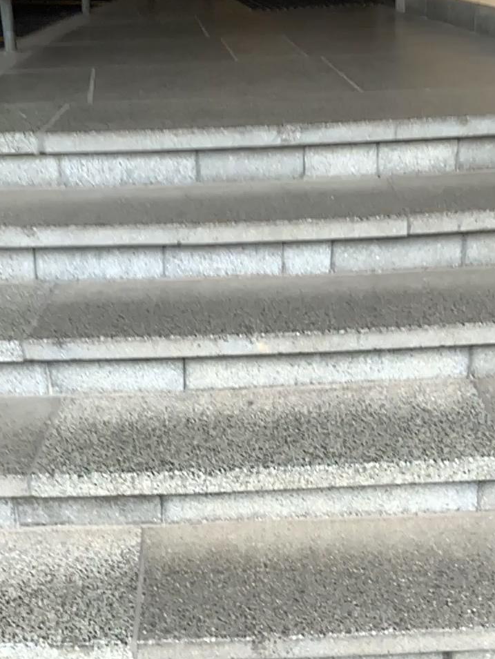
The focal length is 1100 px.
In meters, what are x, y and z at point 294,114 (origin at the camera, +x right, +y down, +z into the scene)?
(0.12, -0.56, 2.95)

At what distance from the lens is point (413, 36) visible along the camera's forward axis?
4.15 meters

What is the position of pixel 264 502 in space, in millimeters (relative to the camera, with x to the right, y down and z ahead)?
(31, 332, 2098)

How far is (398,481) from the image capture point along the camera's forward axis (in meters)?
2.08

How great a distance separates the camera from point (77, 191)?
2.72 m

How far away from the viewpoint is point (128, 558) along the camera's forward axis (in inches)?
77.9

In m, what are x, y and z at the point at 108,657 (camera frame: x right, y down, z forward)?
(-0.23, 0.54, 1.78)

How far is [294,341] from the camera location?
2.34 m

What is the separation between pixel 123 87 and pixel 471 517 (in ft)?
5.95

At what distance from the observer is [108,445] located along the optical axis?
7.07 feet

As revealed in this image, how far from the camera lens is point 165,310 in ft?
7.85

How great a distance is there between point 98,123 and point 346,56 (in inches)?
46.4

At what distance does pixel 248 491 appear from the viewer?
2094 millimetres

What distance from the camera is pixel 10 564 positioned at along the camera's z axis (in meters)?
1.97

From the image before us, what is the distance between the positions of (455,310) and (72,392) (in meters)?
0.85
